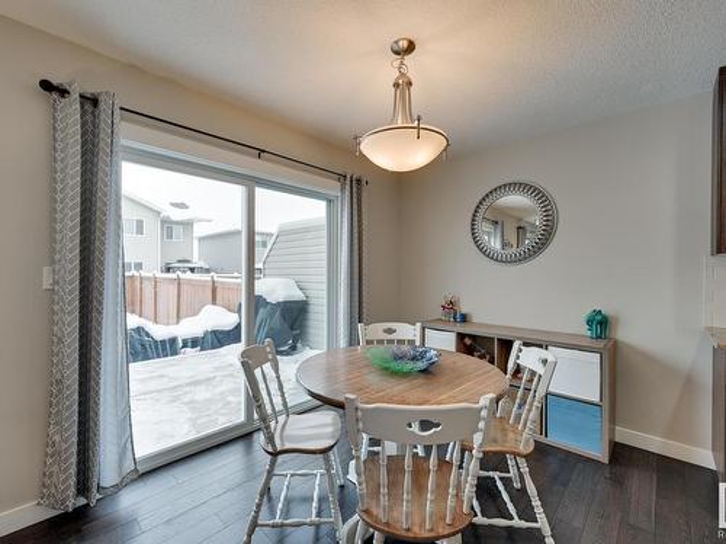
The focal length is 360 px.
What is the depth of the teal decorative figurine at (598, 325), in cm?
267.4
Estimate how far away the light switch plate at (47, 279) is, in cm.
182.9
